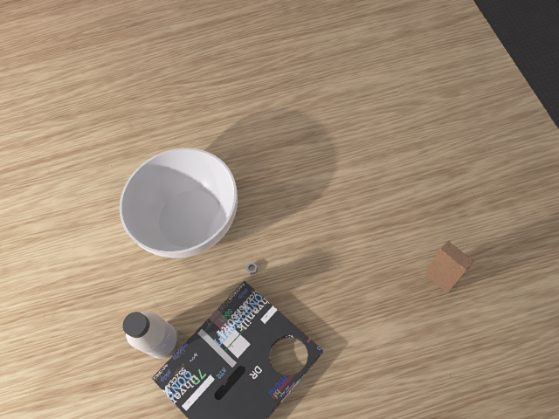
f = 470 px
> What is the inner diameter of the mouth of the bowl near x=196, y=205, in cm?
~17.1 centimeters
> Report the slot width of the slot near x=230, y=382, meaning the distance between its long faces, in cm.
~1.2 centimeters
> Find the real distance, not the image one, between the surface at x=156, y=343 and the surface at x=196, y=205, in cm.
~24.7 centimeters
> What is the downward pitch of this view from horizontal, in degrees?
~63 degrees
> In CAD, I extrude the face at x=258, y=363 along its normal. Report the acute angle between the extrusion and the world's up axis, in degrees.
~0 degrees
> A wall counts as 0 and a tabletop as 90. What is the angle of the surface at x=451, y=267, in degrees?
~0 degrees
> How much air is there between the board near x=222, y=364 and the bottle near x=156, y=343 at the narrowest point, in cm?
~0.7 centimeters
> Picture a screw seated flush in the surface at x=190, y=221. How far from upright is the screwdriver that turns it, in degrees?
~0 degrees
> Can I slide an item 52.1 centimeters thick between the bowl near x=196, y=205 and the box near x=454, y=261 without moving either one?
no
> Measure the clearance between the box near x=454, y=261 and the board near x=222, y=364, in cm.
~18.9 centimeters
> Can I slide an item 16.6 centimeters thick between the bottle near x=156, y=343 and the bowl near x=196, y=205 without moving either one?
no
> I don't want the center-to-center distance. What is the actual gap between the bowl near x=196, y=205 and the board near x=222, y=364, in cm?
~6.9 centimeters
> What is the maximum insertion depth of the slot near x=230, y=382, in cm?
~1.3 centimeters
